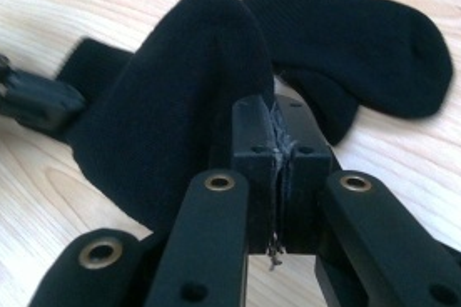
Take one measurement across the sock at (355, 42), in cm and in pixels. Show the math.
Physical span ≈ 9.6 cm
Endpoints: (281, 76), (421, 13)
Span in pixels = sqrt((421 - 281)^2 + (76 - 13)^2) = 154 px
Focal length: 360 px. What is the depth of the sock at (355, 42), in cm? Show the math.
Distance = focal length * physical span / span in pixels = 360 * 9.6 / 154 = 22.4 cm
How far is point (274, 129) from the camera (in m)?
0.095
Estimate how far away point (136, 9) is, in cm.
27.5
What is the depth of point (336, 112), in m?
0.192
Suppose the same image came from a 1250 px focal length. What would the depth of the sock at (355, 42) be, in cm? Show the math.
Distance = focal length * physical span / span in pixels = 1250 * 9.6 / 154 = 77.9 cm
